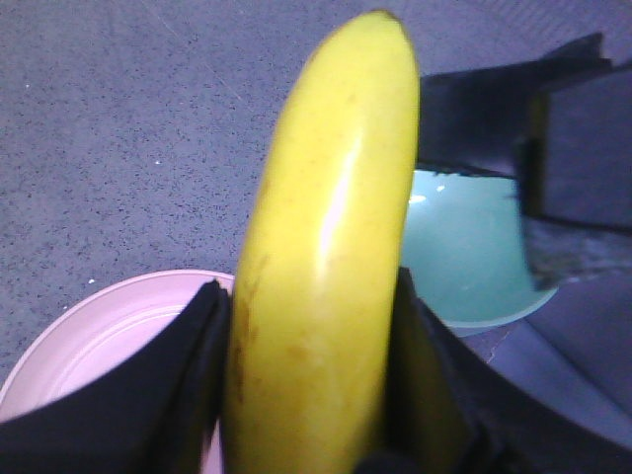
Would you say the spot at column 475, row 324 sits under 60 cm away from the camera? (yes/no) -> yes
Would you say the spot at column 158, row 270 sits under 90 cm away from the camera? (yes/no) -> yes
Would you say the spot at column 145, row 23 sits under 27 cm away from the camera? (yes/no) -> no
